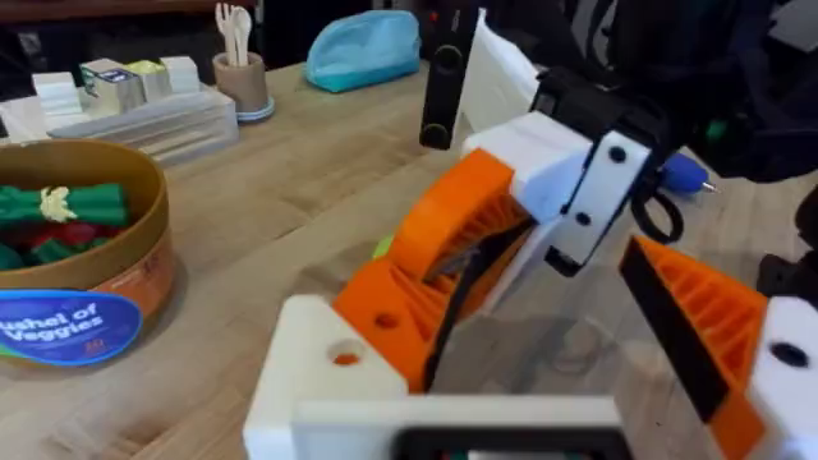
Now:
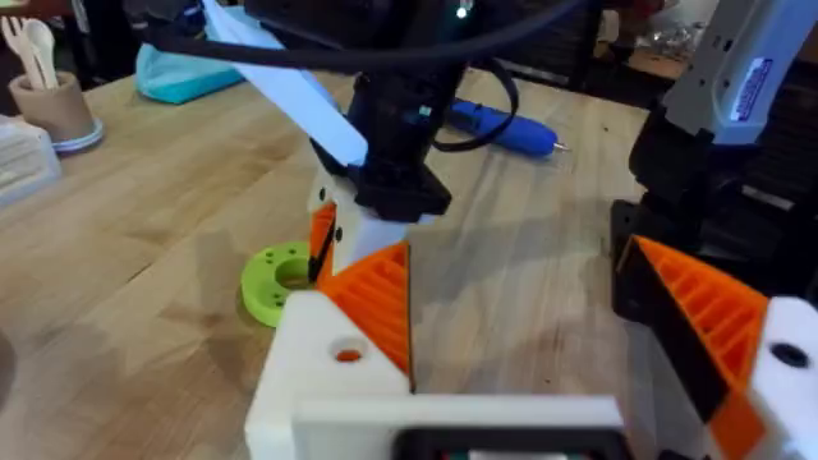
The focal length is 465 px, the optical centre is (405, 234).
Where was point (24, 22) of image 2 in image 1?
[233, 8]
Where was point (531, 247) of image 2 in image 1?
hidden
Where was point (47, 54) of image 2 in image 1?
[245, 37]
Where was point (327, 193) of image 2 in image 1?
hidden
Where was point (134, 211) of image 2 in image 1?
[290, 180]
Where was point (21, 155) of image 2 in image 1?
[211, 118]
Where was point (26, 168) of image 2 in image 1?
[214, 129]
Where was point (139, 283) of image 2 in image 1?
[287, 241]
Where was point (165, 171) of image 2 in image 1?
[319, 150]
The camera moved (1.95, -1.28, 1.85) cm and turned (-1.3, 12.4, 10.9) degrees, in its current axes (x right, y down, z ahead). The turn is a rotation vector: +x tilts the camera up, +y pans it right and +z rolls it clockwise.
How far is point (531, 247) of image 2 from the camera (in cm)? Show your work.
Same point in image 1: hidden, so can't triangulate
Depth by eye ≈ 47.7 cm
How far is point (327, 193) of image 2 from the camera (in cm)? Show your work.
Same point in image 1: hidden, so can't triangulate
Depth by eye ≈ 32.0 cm
